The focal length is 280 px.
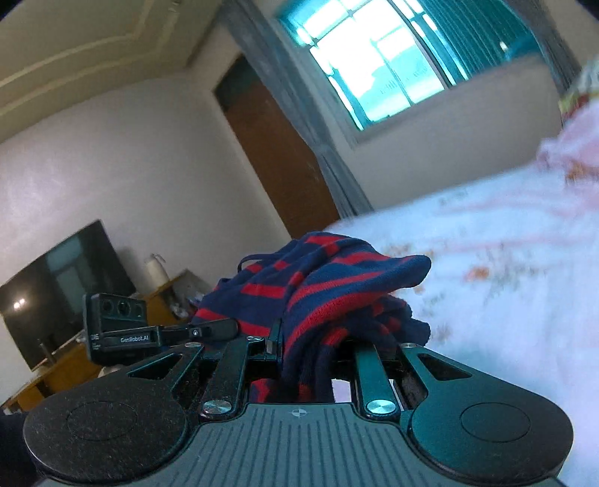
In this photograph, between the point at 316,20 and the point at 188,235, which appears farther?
the point at 188,235

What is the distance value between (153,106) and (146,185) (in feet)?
3.096

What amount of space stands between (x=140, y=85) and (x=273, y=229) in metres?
2.270

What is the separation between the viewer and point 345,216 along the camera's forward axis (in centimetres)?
217.5

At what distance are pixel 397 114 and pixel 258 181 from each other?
1.676 meters

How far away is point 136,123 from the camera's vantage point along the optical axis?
220.8 centimetres

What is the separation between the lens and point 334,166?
6.744 ft

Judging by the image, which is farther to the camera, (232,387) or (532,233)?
(532,233)

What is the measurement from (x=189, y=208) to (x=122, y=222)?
654mm

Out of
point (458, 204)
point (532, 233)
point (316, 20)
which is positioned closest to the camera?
point (532, 233)

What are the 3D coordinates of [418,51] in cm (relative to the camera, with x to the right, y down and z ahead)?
(81.3, -142.2, 138.2)

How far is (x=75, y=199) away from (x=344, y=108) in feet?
7.900

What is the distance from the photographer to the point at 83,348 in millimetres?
1457

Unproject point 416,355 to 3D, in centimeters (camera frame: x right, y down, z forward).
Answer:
(3.7, 3.0, 7.9)

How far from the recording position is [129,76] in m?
2.099

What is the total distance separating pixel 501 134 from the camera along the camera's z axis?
1239 millimetres

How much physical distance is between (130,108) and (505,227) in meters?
3.149

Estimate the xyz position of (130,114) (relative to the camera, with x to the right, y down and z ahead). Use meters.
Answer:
(-1.721, -1.482, 2.172)

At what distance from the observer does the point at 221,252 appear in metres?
2.586

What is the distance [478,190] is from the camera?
31.03 inches

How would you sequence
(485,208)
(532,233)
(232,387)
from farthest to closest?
(485,208)
(532,233)
(232,387)

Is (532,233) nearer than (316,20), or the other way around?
(532,233)

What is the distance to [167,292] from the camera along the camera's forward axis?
80.20 inches
